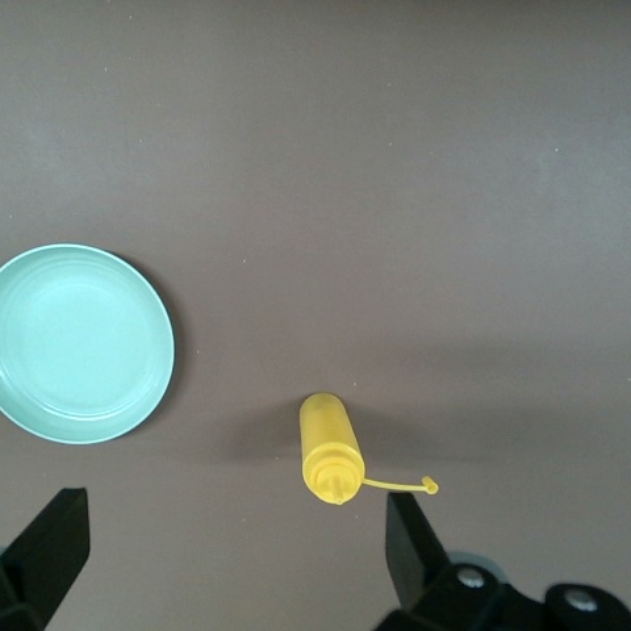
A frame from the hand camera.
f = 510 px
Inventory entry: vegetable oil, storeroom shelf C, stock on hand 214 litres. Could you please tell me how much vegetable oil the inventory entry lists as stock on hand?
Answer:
214 litres
How far ahead of the fingertips is the mint-green plate @ [72, 342], measured along the gripper's pointing direction? Tell me briefly.
Answer:
Around 34.7 centimeters forward.
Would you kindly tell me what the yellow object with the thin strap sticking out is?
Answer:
A squeeze bottle
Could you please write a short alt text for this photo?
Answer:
A mint-green plate and a yellow squeeze bottle lie on a plain grey-brown surface, with black gripper fingers at the bottom edge.
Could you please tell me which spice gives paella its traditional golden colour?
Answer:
Saffron
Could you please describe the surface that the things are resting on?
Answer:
It is a plain, smooth grey-brown surface with a few tiny pale specks.
So is the mint-green plate @ [72, 342] left of the fingers, or right of them? Answer in a sentence.
Answer:
That's left.
